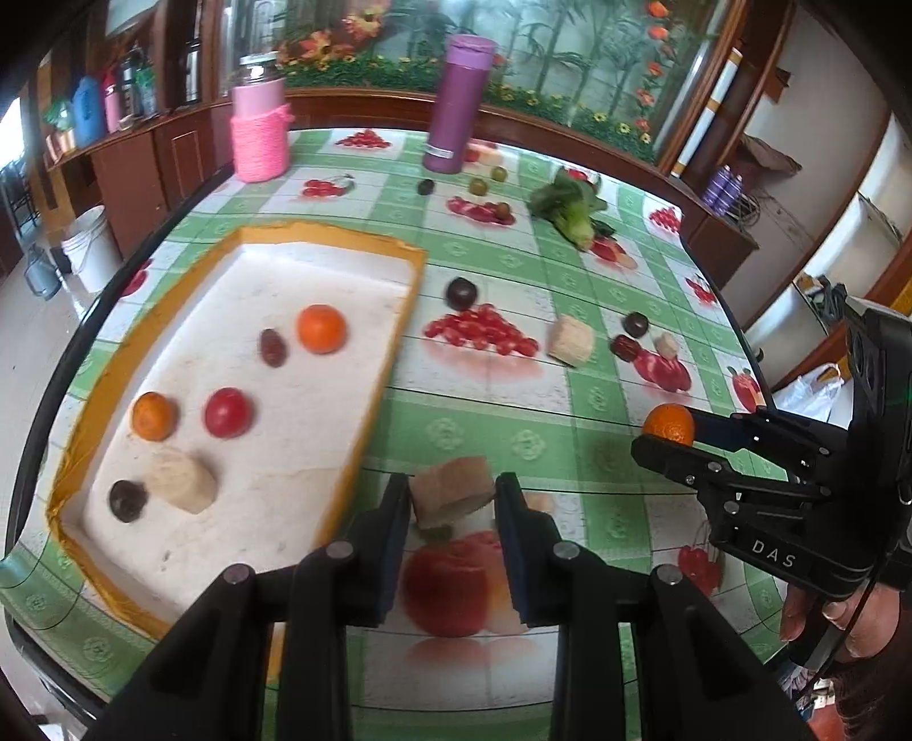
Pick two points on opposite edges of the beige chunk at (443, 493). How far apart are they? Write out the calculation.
Physical size ≈ 2.7 cm
Opposite edges: (413, 503), (492, 478)
Size in the image = sqrt((492 - 413)^2 + (503 - 478)^2) = 83 px
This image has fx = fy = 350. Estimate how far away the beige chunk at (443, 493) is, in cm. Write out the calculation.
Distance = focal length * physical size / size in the image = 350 * 2.7 / 83 = 11.4 cm
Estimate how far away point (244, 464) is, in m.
0.182
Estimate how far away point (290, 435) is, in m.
0.199
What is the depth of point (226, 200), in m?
0.325
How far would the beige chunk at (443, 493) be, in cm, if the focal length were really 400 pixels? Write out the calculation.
Distance = focal length * physical size / size in the image = 400 * 2.7 / 83 = 13.0 cm
